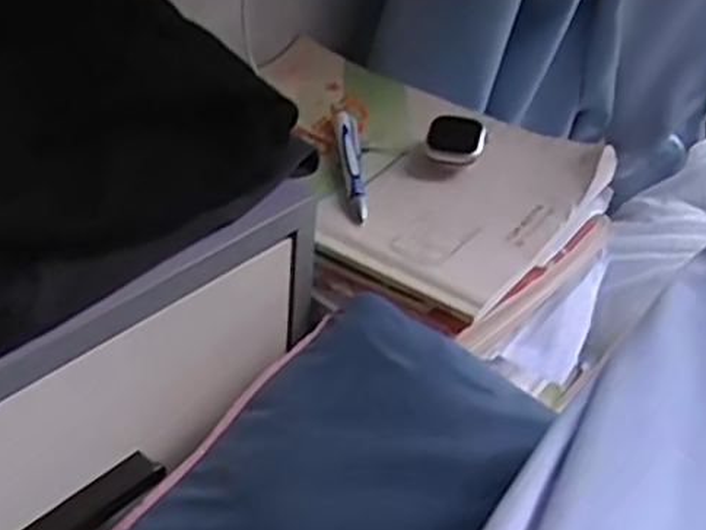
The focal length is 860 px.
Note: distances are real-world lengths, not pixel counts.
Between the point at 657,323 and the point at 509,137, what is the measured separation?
27.5cm

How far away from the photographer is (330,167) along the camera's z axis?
636 mm

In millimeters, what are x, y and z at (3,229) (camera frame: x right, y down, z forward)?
(-163, -16, 401)

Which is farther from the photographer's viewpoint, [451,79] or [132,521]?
[451,79]

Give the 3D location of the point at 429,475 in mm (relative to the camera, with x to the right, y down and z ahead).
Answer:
(37, 103, 423)

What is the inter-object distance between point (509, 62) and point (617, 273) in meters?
0.216

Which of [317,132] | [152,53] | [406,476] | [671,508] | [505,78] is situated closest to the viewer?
[671,508]

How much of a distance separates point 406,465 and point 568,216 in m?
0.242

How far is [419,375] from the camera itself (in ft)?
1.518

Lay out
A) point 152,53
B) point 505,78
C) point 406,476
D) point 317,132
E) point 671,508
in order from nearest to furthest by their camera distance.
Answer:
point 671,508, point 406,476, point 152,53, point 317,132, point 505,78

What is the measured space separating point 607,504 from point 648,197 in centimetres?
56.3

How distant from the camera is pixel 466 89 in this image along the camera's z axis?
0.801 meters

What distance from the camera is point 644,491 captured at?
373 millimetres

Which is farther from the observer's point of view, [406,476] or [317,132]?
[317,132]

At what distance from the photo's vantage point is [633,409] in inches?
15.57

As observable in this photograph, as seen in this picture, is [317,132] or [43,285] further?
[317,132]

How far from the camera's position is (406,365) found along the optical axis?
46.7 cm

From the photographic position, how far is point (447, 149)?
2.041 feet

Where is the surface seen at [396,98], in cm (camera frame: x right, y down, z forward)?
(3.5, -13.7, 71.4)

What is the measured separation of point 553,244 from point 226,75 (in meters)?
0.245

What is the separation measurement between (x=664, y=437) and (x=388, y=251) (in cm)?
21.8

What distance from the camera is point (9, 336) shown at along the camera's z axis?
37.8 centimetres

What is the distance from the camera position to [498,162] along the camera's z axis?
0.652m
